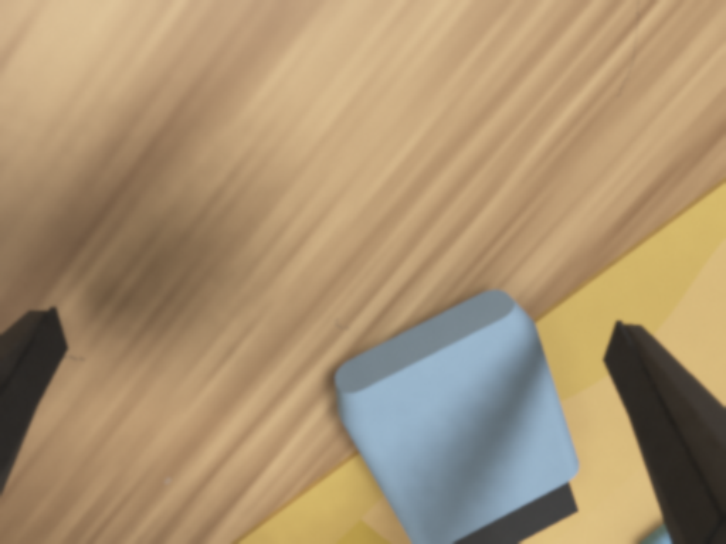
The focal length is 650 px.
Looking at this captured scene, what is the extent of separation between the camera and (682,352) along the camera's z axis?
0.415ft

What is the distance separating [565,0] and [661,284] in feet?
0.179

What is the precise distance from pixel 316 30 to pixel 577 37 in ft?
0.126

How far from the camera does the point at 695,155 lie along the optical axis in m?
0.108

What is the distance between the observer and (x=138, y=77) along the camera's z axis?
0.265 feet

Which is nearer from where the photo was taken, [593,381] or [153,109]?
[153,109]

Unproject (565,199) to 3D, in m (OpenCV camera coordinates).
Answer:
(0.033, -0.012, 0.105)

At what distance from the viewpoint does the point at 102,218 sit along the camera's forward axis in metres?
0.087

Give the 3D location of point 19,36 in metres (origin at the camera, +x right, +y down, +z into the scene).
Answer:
(-0.040, -0.027, 0.076)

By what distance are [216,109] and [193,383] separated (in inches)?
1.69

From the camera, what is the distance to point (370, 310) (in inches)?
4.13

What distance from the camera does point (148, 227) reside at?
0.294ft

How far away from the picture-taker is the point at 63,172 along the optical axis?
83mm

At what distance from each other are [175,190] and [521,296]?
0.060 meters

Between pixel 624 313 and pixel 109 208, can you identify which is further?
pixel 624 313

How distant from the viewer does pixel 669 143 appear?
0.106 m

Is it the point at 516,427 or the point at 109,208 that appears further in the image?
the point at 516,427

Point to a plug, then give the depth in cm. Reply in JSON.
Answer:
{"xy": [464, 425], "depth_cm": 10.7}
